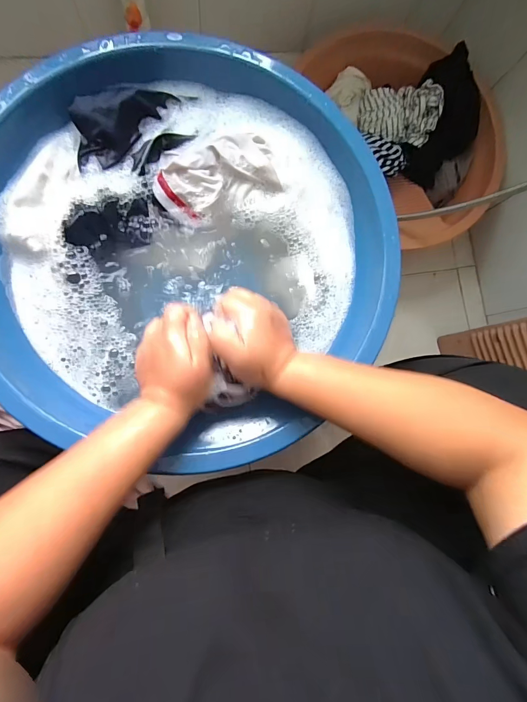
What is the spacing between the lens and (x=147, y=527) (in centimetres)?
33.6

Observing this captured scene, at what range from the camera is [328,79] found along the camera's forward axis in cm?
79.4

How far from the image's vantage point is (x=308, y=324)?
44.2cm

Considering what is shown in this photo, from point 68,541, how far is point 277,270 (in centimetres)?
34.9

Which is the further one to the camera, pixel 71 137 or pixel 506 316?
pixel 506 316

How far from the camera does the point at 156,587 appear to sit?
8.27 inches

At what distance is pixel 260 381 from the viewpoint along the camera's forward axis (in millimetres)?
335

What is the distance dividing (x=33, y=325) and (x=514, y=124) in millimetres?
990

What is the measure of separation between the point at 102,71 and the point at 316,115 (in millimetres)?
264

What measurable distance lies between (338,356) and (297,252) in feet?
0.48

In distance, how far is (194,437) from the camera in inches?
14.44

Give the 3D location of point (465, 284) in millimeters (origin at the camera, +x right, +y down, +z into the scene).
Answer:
(517, -170, 890)

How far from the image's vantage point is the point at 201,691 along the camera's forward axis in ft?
0.54

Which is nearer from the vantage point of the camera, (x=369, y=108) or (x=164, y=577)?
(x=164, y=577)

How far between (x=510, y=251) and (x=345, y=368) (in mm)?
732

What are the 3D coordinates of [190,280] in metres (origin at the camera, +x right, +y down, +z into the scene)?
(-0.090, -0.087, 0.427)

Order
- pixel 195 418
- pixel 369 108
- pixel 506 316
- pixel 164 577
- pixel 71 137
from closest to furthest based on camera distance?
pixel 164 577
pixel 195 418
pixel 71 137
pixel 369 108
pixel 506 316

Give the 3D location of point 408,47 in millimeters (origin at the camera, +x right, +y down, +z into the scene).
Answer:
(317, -664, 759)

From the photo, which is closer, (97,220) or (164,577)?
(164,577)

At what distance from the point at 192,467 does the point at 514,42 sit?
1010 millimetres

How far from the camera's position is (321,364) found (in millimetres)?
325

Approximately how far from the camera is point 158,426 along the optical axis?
12.28 inches

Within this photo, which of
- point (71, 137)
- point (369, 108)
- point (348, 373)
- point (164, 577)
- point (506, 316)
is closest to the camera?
point (164, 577)
